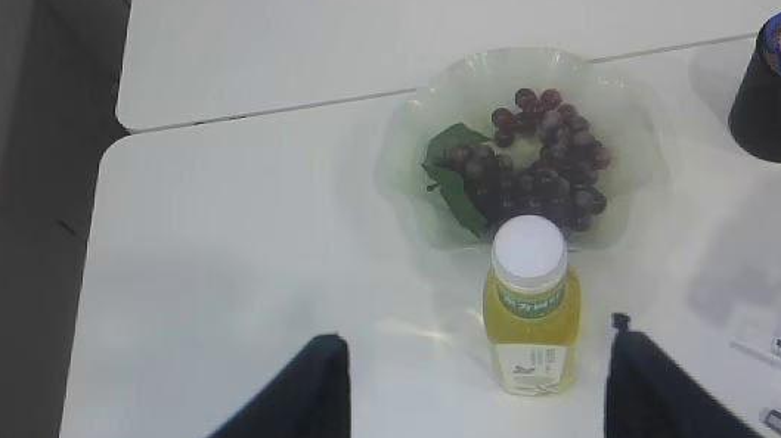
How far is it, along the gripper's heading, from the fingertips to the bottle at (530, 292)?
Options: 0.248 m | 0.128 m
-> 0.248 m
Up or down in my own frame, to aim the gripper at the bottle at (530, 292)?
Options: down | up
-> down
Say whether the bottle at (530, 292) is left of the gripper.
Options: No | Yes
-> No
